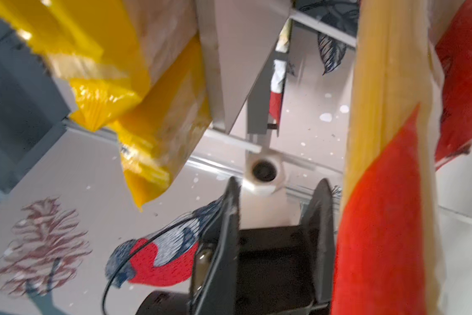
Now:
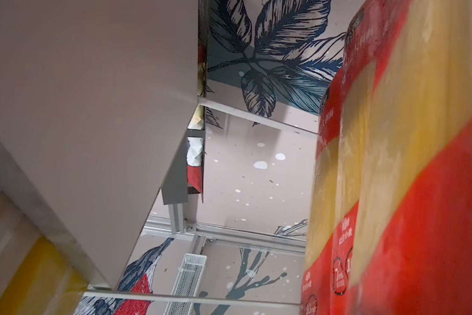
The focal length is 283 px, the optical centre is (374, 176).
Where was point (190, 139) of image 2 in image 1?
[275, 63]
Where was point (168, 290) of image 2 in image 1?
hidden
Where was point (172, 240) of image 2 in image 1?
hidden
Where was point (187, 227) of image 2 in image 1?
hidden
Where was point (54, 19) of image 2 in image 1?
out of view
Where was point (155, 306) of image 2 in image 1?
hidden
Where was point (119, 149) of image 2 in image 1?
out of view
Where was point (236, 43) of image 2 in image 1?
out of view
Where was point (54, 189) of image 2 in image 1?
out of view
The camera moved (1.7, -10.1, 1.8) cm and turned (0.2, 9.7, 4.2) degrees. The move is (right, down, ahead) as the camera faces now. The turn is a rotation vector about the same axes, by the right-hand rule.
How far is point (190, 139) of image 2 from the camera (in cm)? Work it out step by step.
Same point in image 1: (275, 63)
Lens distortion: small, but non-square pixels can throw off triangulation
Depth by eye ~ 38.5 cm
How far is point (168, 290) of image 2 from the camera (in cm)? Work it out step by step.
Same point in image 1: hidden, so can't triangulate
Depth by eye ~ 77.9 cm
